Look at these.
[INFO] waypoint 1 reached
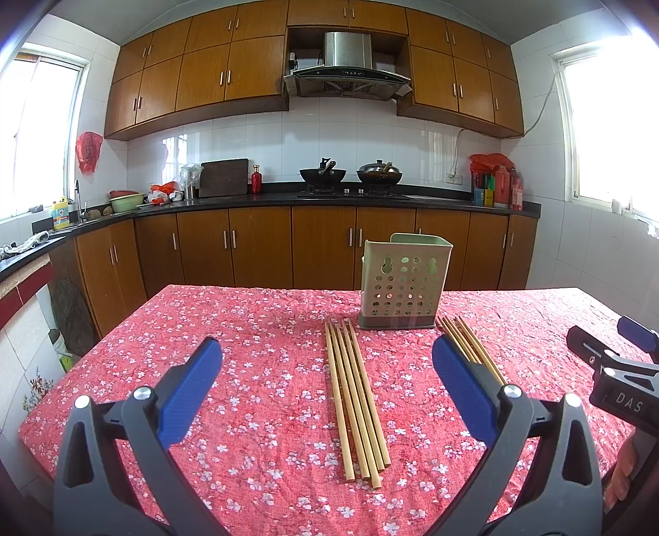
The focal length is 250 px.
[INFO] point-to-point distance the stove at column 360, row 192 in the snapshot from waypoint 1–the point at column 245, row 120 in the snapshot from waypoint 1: 115.1 centimeters
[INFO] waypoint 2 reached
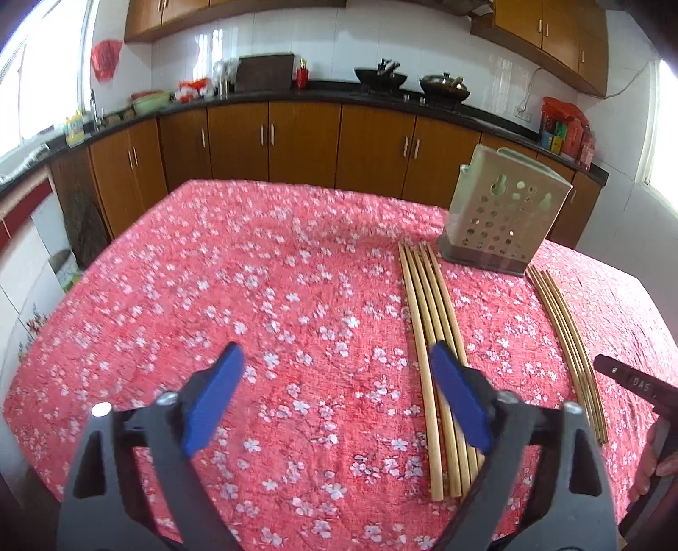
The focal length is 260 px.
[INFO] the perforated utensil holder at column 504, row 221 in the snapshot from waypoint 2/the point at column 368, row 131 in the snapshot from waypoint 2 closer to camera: the perforated utensil holder at column 504, row 221 in the snapshot from waypoint 2
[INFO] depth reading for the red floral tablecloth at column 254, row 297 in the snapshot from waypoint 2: 22.4 centimeters
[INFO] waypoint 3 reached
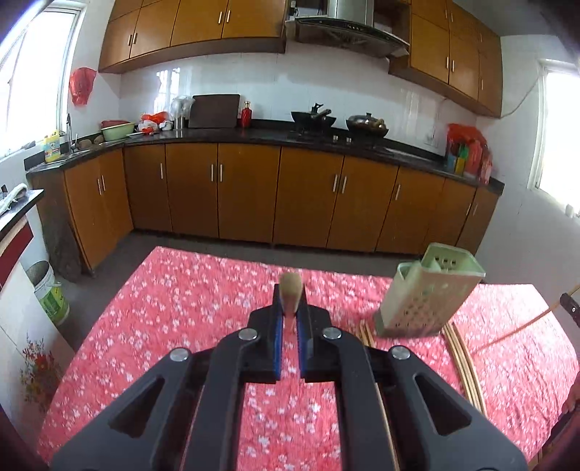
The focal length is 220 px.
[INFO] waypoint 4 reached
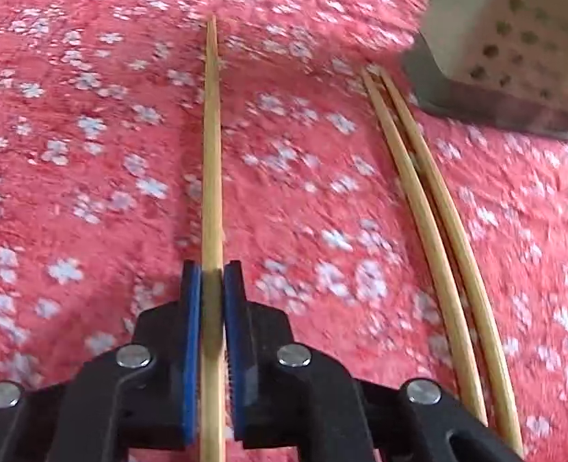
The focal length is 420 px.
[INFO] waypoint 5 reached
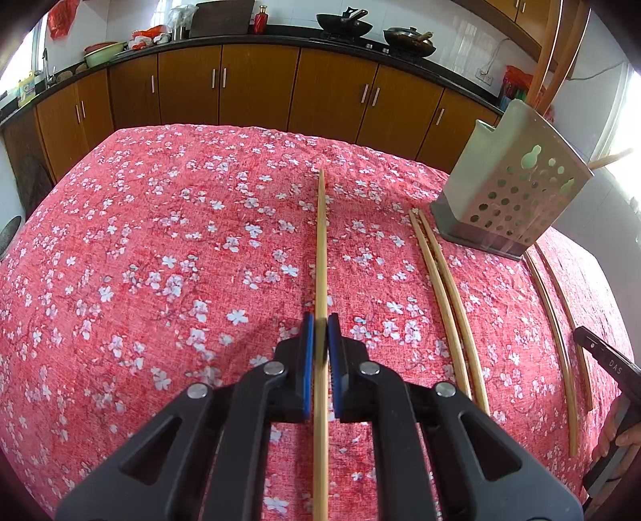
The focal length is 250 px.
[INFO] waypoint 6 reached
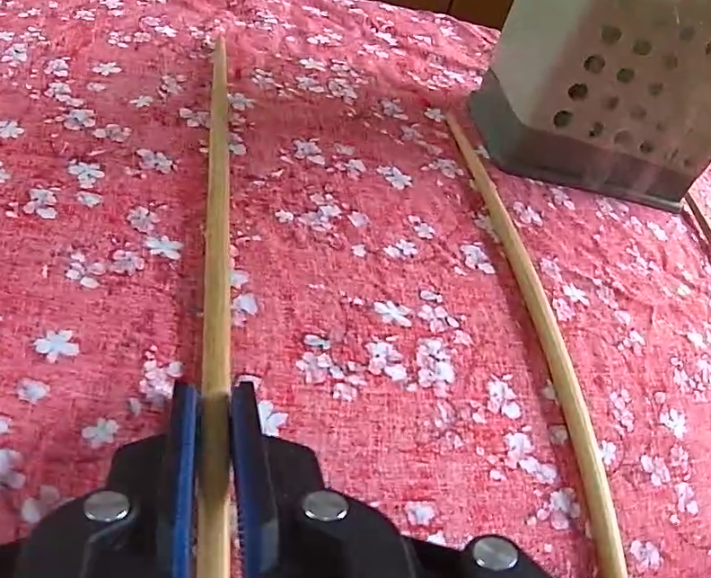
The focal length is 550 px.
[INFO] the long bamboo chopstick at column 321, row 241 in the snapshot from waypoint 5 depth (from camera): 16.8 centimeters
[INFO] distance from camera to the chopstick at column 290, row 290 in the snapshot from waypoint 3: 10.0 centimeters
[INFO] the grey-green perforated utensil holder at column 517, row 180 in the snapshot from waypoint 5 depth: 14.5 centimeters
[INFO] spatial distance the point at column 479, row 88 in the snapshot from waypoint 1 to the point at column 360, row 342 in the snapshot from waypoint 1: 218.4 centimeters
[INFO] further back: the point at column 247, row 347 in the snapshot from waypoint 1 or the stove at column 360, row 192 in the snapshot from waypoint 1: the stove at column 360, row 192 in the snapshot from waypoint 1
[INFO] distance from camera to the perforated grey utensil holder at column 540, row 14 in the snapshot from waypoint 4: 15.4 centimeters
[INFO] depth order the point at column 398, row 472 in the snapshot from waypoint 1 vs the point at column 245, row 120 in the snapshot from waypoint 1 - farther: the point at column 245, row 120 in the snapshot from waypoint 1
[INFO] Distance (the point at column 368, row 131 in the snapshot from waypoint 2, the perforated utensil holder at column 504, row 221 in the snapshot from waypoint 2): 115.2 centimeters
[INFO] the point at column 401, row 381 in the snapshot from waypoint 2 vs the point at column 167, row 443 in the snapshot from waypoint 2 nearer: the point at column 167, row 443 in the snapshot from waypoint 2
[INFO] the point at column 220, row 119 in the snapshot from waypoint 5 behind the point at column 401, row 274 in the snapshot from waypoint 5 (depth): 91.5 centimeters
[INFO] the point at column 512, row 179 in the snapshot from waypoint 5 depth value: 14.6 centimeters
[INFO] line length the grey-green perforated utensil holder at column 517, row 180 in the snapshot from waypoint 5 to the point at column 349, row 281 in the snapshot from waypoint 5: 16.4 centimeters
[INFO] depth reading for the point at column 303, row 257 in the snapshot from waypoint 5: 16.0 centimeters
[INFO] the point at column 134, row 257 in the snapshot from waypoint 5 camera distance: 13.0 centimeters
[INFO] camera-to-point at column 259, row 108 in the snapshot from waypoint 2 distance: 111.4 centimeters
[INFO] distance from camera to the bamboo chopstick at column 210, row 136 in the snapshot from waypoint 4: 15.9 centimeters
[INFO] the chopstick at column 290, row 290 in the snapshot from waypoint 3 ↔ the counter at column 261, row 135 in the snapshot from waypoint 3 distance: 139.1 centimeters
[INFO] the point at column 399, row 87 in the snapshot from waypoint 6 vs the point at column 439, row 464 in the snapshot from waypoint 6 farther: the point at column 399, row 87 in the snapshot from waypoint 6
